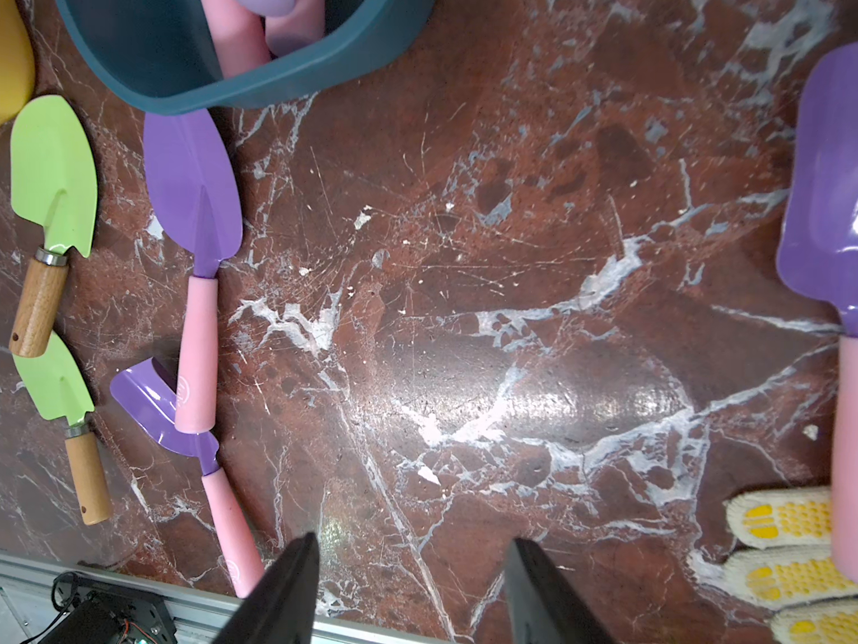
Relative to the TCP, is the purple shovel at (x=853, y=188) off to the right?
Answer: yes
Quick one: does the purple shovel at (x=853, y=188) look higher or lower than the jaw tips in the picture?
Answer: higher
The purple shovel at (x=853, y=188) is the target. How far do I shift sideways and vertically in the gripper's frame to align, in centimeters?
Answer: right: 16.3 centimeters, then up: 7.2 centimeters
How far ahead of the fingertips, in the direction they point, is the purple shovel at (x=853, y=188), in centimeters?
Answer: 8.6 centimeters
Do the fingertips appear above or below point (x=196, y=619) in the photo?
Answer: above
